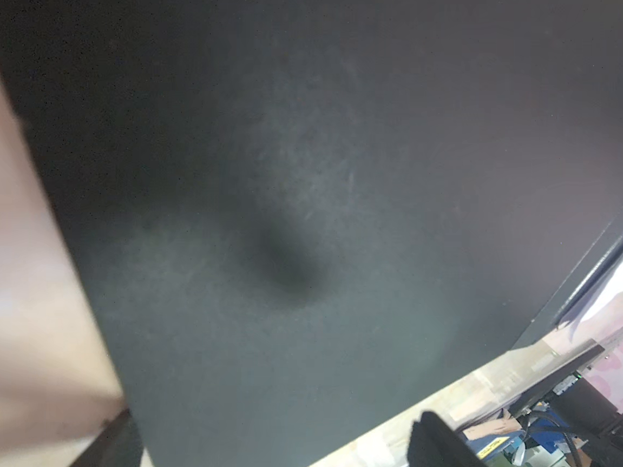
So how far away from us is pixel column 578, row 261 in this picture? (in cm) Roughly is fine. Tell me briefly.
The distance between the lens and pixel column 578, row 261 is 22 cm.
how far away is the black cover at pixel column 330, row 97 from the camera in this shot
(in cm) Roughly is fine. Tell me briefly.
The black cover at pixel column 330, row 97 sits 6 cm from the camera.
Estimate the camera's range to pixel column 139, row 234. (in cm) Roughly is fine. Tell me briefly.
The camera sees pixel column 139, row 234 at a depth of 6 cm.
